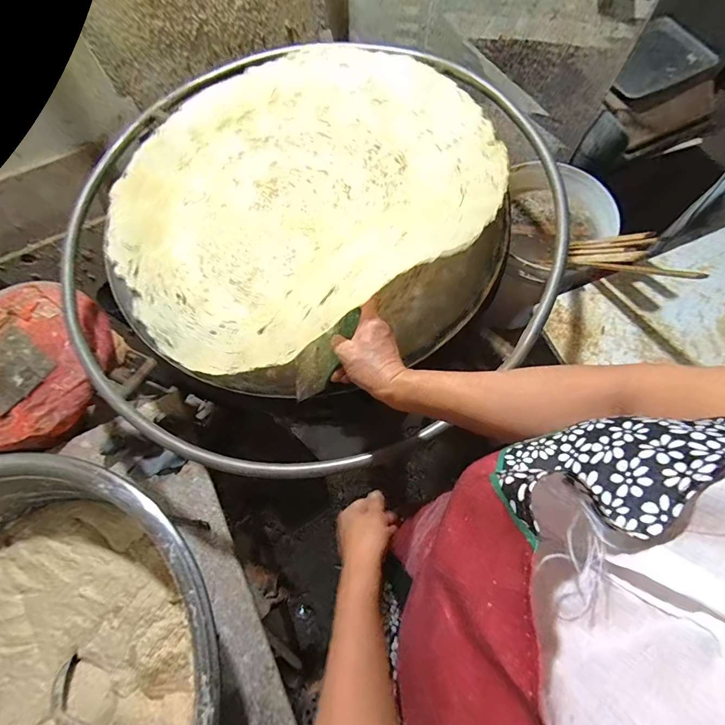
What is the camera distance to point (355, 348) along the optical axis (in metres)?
0.430

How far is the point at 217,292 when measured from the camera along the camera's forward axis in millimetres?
571

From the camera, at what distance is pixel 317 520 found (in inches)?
49.94

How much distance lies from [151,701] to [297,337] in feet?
1.884

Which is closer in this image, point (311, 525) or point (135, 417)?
point (135, 417)

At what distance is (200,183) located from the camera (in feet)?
2.105

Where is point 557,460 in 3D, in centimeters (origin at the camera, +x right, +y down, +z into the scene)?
(11.9, 6.0, 23.4)

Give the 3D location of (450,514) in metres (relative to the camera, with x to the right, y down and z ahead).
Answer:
(0.050, 0.085, 0.216)

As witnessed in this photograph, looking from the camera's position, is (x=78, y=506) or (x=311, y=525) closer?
(x=78, y=506)

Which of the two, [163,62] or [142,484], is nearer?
[142,484]

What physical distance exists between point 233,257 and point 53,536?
0.528m

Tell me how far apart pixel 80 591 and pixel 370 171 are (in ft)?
2.622

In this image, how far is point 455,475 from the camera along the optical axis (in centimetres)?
130.4

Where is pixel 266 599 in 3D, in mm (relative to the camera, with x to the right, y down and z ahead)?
(-206, 510, 826)

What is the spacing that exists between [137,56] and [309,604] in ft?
4.775

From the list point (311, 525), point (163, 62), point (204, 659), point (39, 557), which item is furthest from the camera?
point (311, 525)

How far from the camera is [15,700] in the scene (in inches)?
21.36

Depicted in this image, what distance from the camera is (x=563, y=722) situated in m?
0.138

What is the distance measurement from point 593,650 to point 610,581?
3.2 centimetres

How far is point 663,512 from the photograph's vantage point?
0.581 feet

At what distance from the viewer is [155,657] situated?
21.51 inches

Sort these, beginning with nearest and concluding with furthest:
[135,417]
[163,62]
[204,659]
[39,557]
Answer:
1. [204,659]
2. [135,417]
3. [39,557]
4. [163,62]

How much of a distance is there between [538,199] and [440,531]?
0.915 metres
